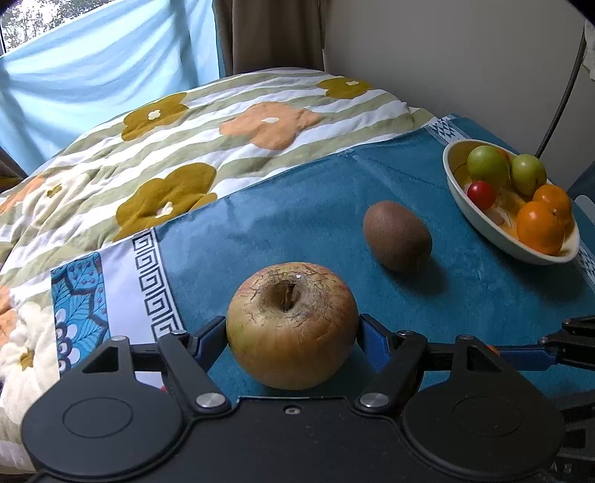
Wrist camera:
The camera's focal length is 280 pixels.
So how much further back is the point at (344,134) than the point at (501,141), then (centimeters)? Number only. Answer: 34.3
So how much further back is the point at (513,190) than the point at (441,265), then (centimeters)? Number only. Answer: 5.3
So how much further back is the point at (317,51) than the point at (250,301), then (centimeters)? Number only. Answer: 99.7
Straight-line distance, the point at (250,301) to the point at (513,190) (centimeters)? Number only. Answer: 34.5
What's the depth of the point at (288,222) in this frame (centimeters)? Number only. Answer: 24.3
